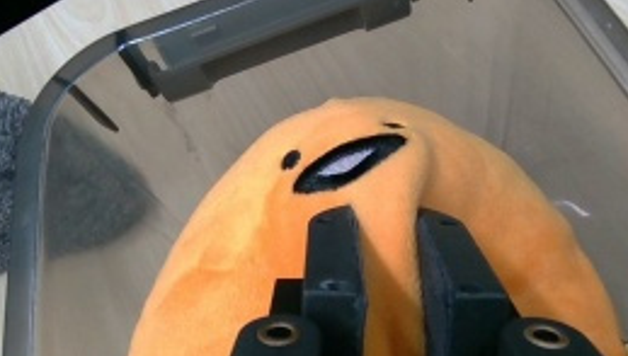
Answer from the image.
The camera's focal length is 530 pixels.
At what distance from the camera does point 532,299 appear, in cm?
around 10.1cm
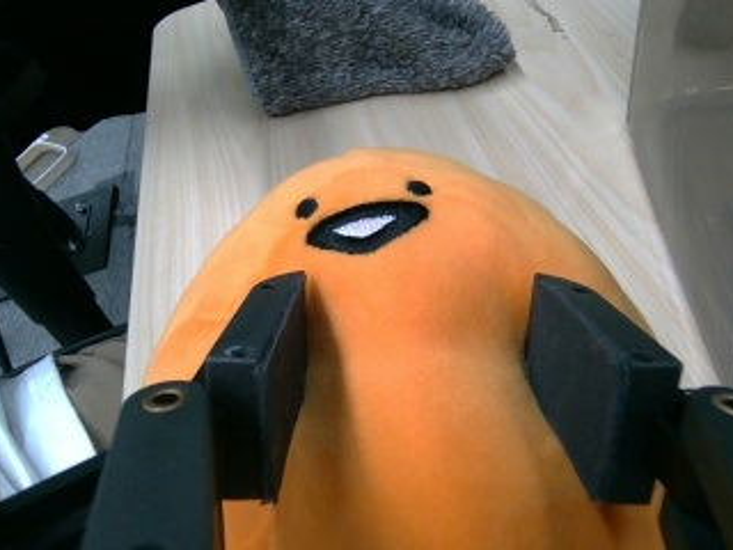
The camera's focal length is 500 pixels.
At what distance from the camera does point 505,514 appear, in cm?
around 8.1cm
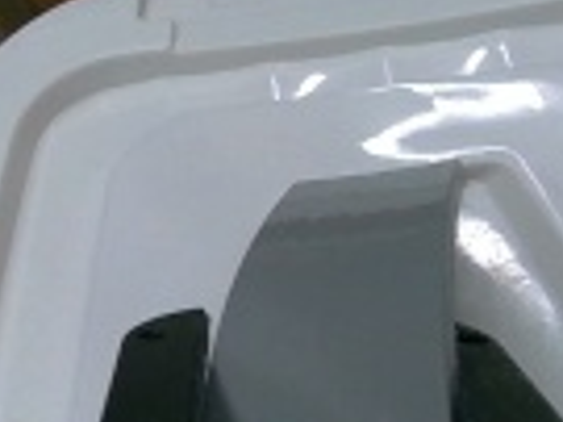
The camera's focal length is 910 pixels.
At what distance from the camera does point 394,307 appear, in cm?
around 7.7cm
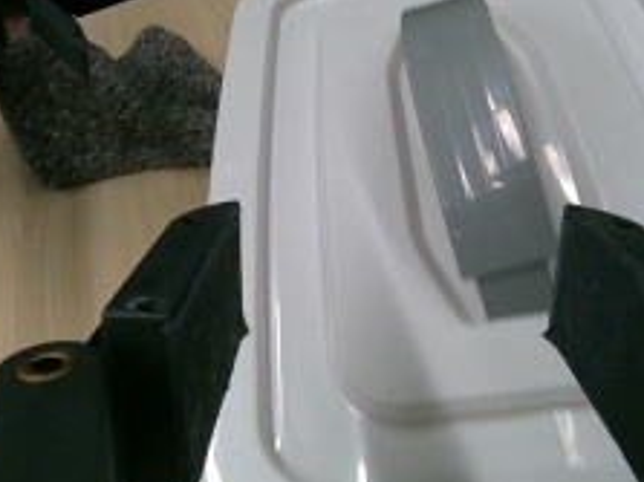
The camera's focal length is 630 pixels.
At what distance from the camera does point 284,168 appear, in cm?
around 21.1cm
